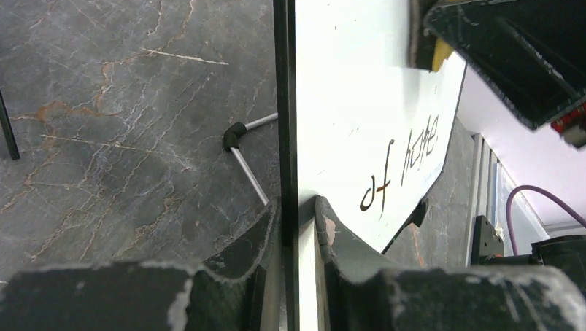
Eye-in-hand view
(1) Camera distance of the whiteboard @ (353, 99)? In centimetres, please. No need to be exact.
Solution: The depth is 14 cm.
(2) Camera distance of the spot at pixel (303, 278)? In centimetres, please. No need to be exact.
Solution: The depth is 14 cm.
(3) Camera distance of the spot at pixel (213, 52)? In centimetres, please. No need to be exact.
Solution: The depth is 26 cm.
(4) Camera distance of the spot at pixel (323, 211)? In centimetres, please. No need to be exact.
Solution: The depth is 12 cm.
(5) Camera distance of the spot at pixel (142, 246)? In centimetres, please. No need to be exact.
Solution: The depth is 18 cm.
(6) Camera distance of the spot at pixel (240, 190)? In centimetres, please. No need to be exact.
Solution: The depth is 24 cm.
